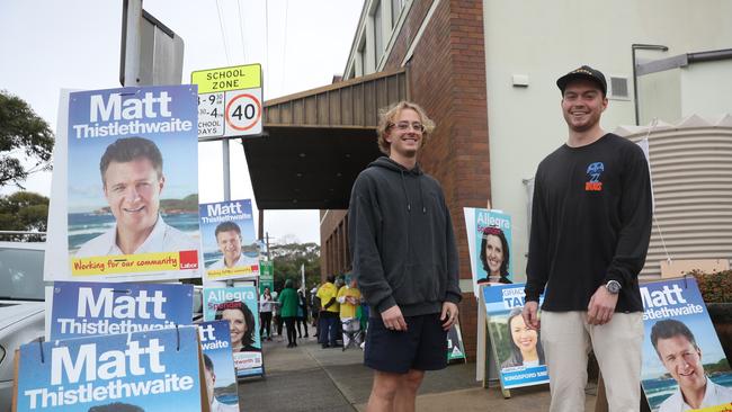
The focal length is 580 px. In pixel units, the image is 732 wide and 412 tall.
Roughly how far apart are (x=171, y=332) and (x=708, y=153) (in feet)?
18.4

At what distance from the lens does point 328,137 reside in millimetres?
12375

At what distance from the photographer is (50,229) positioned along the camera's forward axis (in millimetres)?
3219

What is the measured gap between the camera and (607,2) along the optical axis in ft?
28.0

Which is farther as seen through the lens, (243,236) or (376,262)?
(243,236)

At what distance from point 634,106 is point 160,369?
786 cm

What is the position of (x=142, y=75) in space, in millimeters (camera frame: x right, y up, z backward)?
(-1524, 887, -3928)

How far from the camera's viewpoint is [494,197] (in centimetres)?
811

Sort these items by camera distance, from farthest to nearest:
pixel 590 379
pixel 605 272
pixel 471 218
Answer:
pixel 471 218 → pixel 590 379 → pixel 605 272

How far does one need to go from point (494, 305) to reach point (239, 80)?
4.42 m

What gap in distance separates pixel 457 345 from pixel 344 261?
18029 mm

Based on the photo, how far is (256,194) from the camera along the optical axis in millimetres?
21062

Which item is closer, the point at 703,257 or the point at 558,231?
the point at 558,231

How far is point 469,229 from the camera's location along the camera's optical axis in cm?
645

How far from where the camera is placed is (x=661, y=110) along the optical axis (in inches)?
328

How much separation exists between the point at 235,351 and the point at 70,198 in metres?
5.14

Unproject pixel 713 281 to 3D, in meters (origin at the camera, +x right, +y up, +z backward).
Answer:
(2.69, -0.59, -4.45)

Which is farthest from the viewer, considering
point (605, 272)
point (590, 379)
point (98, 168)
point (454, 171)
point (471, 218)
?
point (454, 171)

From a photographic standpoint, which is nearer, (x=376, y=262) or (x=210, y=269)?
(x=376, y=262)

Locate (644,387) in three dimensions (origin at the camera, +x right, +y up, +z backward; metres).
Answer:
(1.74, -1.14, -3.60)

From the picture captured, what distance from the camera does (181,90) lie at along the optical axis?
3.47 meters

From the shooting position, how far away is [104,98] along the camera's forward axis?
133 inches

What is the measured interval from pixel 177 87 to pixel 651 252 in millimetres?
5055
